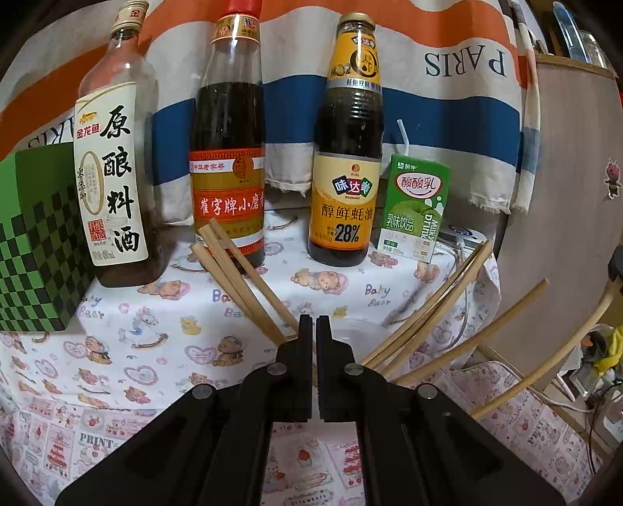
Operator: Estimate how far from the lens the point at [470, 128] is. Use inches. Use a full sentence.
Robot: The point at [470, 128] lies at roughly 7.2 inches from the camera.
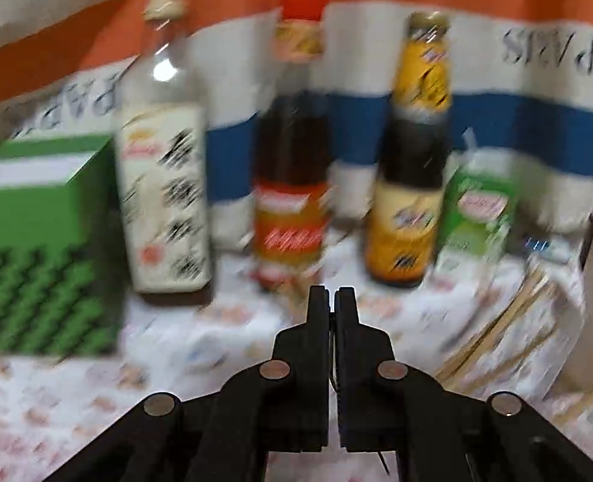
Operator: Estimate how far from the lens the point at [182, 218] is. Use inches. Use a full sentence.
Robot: The point at [182, 218] lies at roughly 10.1 inches from the camera.
